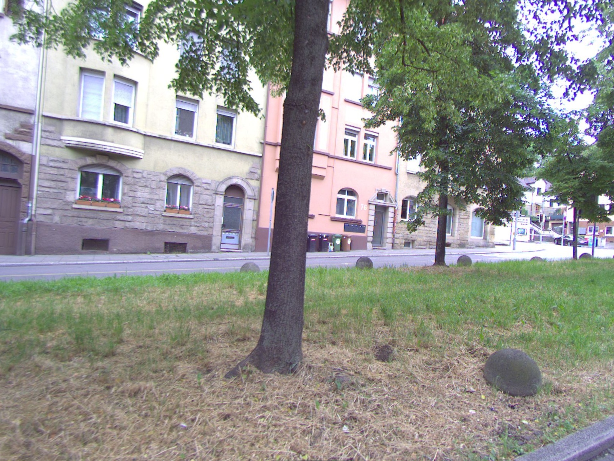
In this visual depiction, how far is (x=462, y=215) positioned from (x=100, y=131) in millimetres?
22312

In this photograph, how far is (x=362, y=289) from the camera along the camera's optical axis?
6485 millimetres

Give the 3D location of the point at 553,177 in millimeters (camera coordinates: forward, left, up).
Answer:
(15249, -10152, 2089)

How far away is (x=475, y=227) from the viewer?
2809 cm

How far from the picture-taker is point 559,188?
13994 mm

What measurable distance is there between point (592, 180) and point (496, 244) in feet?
47.3

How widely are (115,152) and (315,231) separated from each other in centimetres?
999

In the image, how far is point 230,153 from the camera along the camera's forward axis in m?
18.3

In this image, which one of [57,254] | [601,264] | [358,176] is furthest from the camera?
[358,176]

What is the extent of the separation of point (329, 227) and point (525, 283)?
1370 cm

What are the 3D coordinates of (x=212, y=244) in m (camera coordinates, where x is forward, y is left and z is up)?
(17.93, 4.46, -0.64)

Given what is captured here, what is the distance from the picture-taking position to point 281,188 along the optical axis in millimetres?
3289

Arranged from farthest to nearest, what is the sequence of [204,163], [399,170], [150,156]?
[399,170], [204,163], [150,156]

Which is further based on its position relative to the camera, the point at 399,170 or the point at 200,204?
the point at 399,170

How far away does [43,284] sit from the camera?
613 cm

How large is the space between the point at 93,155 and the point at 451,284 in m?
14.6

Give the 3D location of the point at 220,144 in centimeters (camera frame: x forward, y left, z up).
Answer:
(1797, 408, 387)

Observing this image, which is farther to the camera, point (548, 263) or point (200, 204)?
point (200, 204)

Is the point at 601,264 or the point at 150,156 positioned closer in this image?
the point at 601,264

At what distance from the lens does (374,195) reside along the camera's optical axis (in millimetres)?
23056

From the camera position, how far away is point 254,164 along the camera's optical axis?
18889 mm

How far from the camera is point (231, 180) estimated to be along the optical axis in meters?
18.3

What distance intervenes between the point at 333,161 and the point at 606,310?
1633 cm
